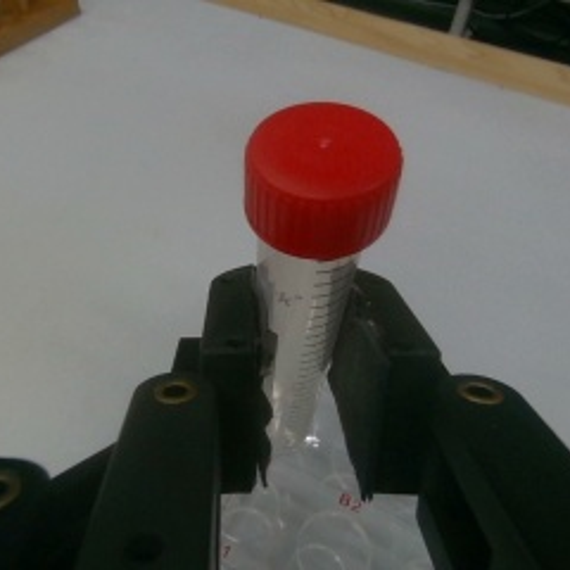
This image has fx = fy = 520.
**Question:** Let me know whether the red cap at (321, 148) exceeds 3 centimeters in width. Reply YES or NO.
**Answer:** NO

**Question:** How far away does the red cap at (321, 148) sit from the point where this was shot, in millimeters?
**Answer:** roughly 54 millimeters

